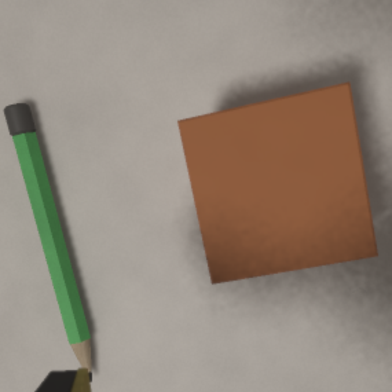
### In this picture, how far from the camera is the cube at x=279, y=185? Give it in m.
0.148 metres

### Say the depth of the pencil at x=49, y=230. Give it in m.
0.204 metres

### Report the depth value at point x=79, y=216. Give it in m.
0.211 metres

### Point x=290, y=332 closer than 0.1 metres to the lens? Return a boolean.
false

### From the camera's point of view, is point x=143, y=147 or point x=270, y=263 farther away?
point x=143, y=147

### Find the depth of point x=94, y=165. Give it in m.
0.208 metres

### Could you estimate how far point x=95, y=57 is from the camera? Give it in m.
0.205 metres

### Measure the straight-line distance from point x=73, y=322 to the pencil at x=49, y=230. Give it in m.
0.037 metres

